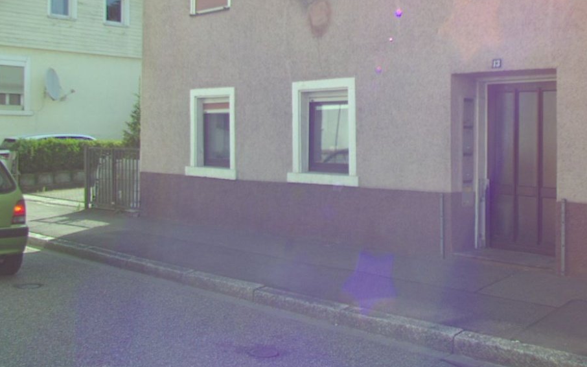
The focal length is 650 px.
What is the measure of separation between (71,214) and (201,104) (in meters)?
4.04

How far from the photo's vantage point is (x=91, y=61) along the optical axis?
22.9 metres

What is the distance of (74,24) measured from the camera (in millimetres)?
22247

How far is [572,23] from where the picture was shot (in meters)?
6.49

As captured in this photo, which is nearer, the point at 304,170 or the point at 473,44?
the point at 473,44

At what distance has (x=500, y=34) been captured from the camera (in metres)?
7.09

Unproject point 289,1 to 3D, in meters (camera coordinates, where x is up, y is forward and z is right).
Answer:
(2.62, 9.44, -0.06)

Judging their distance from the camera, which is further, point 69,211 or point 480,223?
point 69,211

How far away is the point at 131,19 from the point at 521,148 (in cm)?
1893

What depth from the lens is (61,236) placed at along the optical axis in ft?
35.5

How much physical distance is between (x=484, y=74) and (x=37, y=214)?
5557mm

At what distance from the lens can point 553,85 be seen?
7.36 metres

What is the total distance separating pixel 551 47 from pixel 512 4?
0.69 m

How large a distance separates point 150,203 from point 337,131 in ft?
13.8

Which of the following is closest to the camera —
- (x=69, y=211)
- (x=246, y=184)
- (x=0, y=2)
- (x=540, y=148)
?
(x=540, y=148)

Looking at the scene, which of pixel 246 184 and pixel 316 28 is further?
pixel 246 184

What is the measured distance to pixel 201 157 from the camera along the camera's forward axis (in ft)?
37.4

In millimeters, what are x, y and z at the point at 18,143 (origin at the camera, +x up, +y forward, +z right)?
(1096, 18400, -7476)

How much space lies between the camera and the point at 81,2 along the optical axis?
73.4 ft

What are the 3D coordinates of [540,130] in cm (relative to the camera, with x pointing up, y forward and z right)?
(73, 897, 355)

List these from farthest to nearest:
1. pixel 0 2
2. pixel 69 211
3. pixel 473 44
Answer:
pixel 0 2 > pixel 69 211 > pixel 473 44

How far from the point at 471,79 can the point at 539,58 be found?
110 cm

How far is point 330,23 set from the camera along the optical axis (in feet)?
29.2
